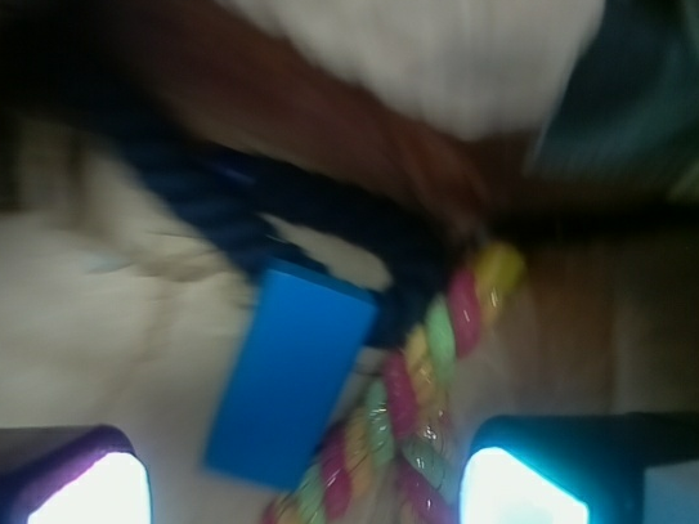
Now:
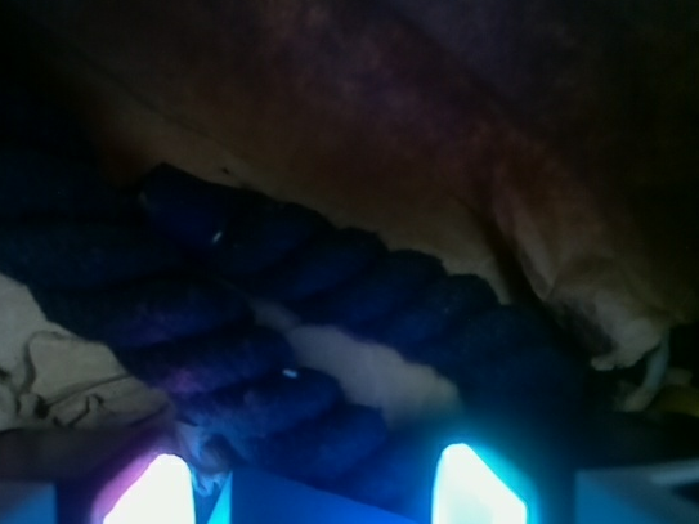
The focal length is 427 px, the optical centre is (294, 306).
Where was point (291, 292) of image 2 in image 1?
[277, 201]
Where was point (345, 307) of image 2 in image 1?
[306, 208]
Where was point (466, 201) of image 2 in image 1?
[380, 151]
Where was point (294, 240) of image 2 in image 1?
[277, 173]
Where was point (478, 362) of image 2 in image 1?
[381, 238]
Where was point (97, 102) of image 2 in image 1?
[172, 106]
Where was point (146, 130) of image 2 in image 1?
[198, 120]
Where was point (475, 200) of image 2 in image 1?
[385, 150]
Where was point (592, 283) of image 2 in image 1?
[448, 193]
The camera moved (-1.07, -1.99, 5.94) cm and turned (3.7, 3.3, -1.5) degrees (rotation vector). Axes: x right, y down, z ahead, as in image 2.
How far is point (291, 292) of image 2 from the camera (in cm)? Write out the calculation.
In image 1: (277, 201)
Lens distortion: small
Corrected for the turn = (277, 201) rotated by (-3.7, -3.3, 1.5) degrees = (255, 229)
Shift in y = 229 − 292 = -63 px
Pixels from centre = 229 − 306 = -77 px
Depth = (focal length × move down − pixels from centre × move ahead) / shift = (427 × (-1.99) − (-77) × 5.94) / (-63) = (-849.73 − (-457.38)) / (-63) = -392.35 / (-63) = 6.2 cm
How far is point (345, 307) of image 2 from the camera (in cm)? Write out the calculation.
In image 1: (306, 208)
Lens distortion: small
Corrected for the turn = (306, 208) rotated by (-3.7, -3.3, 1.5) degrees = (284, 237)
Shift in y = 237 − 307 = -70 px
Pixels from centre = 237 − 306 = -69 px
Depth = (focal length × move down − pixels from centre × move ahead) / shift = (427 × (-1.99) − (-69) × 5.94) / (-70) = (-849.73 − (-409.86)) / (-70) = -439.87 / (-70) = 6.3 cm
